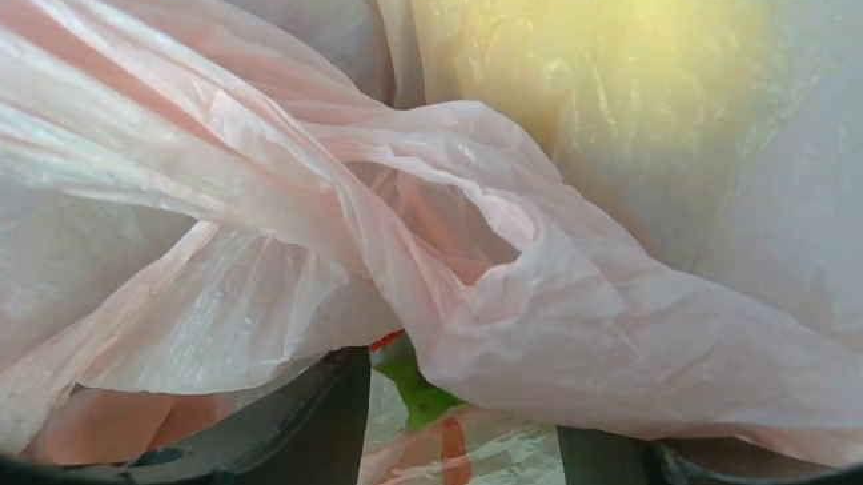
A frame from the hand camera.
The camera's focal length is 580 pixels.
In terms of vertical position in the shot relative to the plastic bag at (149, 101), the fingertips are further down.
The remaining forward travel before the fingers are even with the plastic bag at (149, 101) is 2.3cm.
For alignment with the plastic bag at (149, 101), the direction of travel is left.
